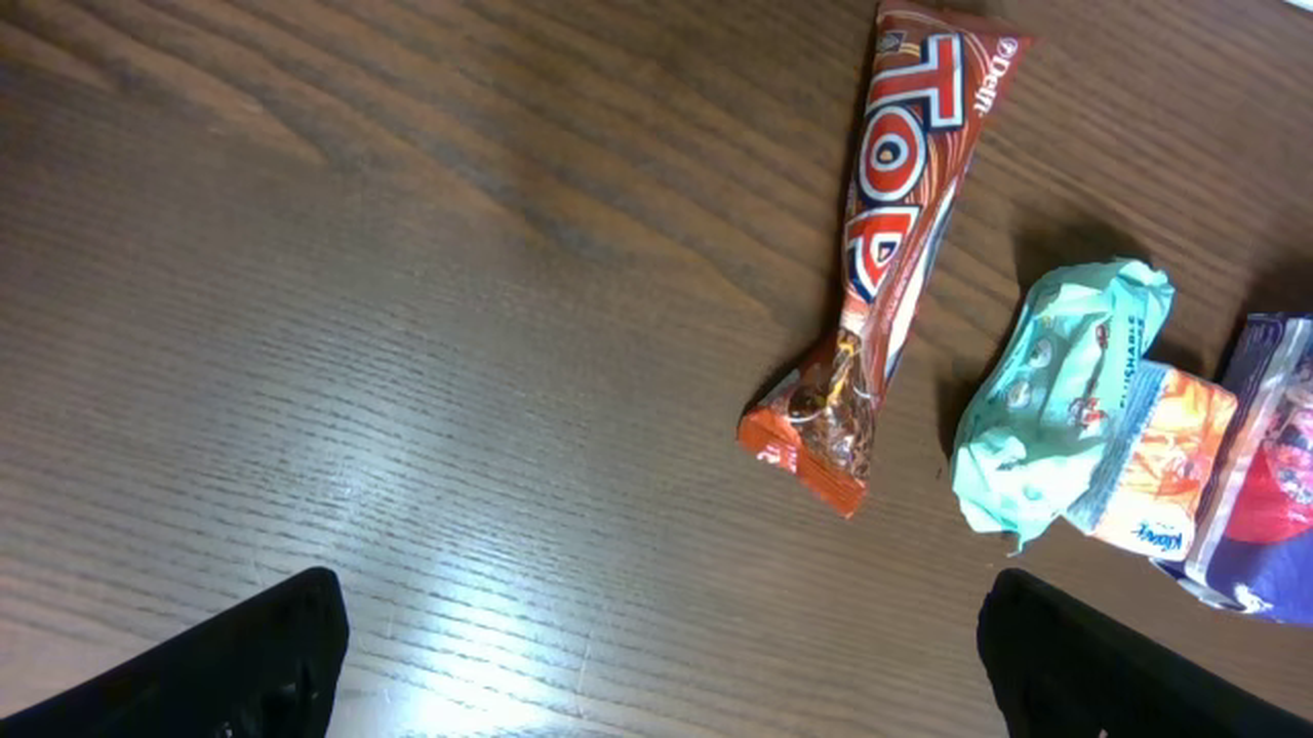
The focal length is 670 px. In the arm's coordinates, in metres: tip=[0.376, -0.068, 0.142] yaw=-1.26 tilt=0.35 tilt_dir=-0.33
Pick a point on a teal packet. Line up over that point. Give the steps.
Teal packet: pixel (1047, 406)
Where the gripper would land: (568, 390)
Offset right in the picture ≈ 0.170 m
Offset up in the picture ≈ -0.004 m
Picture right, in the arm's axes = (cos(yaw), sin(yaw)) = (cos(-1.26), sin(-1.26)) = (0.306, -0.952)
Picture up, in the arm's axes = (-sin(yaw), cos(yaw)) = (0.952, 0.306)
Move = offset right × picture right + offset up × picture up = 0.170 × (0.306, -0.952) + (-0.004) × (0.952, 0.306) = (0.048, -0.163) m
New position = tip + move = (0.376, -0.068) + (0.048, -0.163) = (0.424, -0.231) m
Length of the move = √(0.048² + (-0.163)²) = 0.170 m
Already lined up (within 0.02 m)? 0.170 ≥ 0.02, so no
